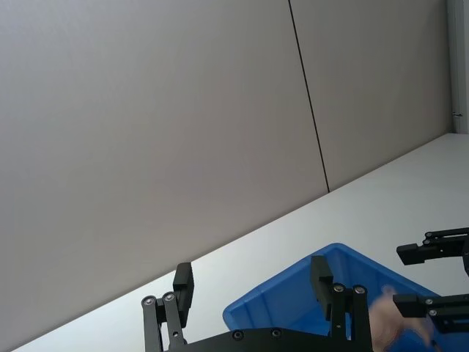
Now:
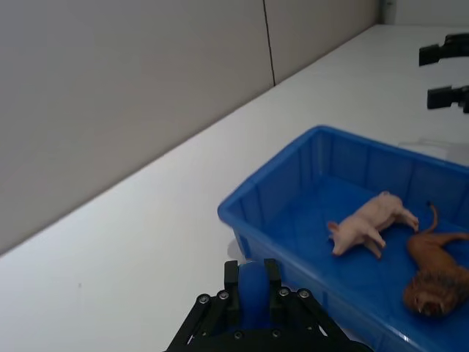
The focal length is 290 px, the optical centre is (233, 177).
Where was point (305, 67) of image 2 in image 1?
[363, 176]
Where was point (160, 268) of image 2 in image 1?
out of view
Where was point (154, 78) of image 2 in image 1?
[209, 188]
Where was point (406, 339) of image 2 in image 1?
out of view
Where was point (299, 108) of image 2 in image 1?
[343, 218]
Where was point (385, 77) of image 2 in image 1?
[443, 191]
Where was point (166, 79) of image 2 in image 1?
[220, 188]
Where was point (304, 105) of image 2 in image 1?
[349, 215]
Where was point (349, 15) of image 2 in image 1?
[412, 127]
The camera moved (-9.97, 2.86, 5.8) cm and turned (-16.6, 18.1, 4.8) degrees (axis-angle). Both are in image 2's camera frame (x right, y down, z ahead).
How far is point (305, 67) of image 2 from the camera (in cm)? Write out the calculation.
In image 1: (363, 176)
Lens distortion: small
With the camera's turn undone = (363, 176) rotated by (16.6, -18.1, -4.8) degrees = (263, 86)
Shift in x = 263 - 305 = -42 px
Pixels from centre = 263 - 233 = 30 px
Depth = (focal length * move right - pixels from centre * move ahead) / shift = (290 * (-9.97) - 30 * 5.8) / (-42) = (-2891.3 - 174) / (-42) = -3065.3 / (-42) = 73.0 cm
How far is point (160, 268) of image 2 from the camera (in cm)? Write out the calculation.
In image 1: out of view, so can't triangulate
Depth by eye ~ 33.4 cm
